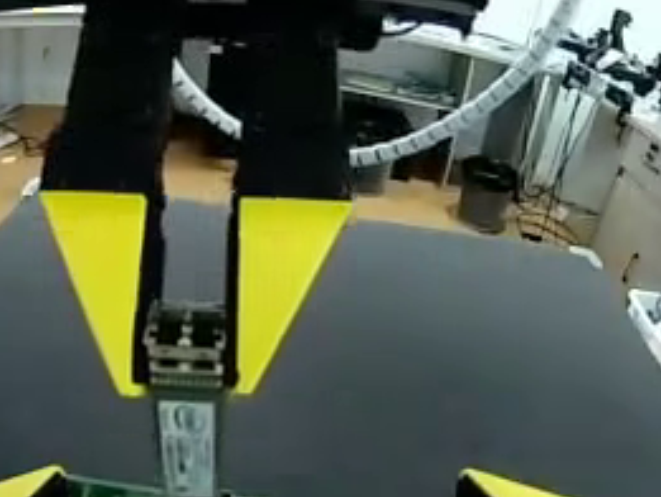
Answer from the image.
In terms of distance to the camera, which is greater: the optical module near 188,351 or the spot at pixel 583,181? the spot at pixel 583,181
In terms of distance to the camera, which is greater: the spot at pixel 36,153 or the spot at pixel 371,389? the spot at pixel 36,153
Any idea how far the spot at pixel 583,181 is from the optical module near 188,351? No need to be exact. 2.4 m
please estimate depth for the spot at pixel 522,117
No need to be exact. 2.5 m
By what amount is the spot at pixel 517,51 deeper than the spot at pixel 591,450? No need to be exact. 2.0 m
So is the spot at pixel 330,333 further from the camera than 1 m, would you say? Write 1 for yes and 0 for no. 0
